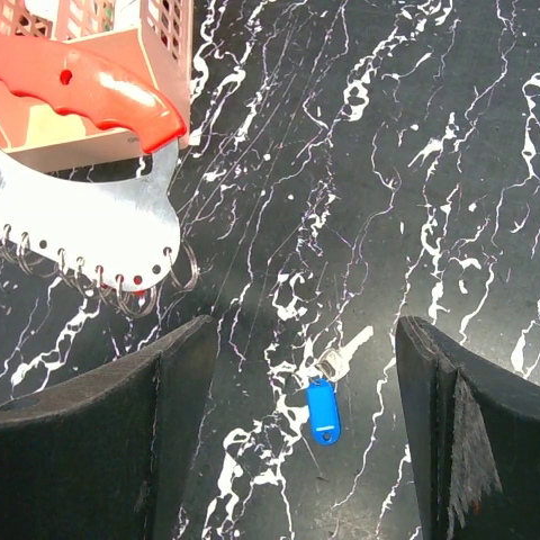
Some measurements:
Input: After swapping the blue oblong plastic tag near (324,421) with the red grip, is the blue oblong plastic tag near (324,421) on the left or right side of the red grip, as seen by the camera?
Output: Left
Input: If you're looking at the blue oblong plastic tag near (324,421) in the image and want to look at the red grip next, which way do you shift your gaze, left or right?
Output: Left
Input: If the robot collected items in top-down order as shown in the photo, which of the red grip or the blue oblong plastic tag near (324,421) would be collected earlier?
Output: The red grip
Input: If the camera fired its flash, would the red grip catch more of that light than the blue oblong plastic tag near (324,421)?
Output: Yes
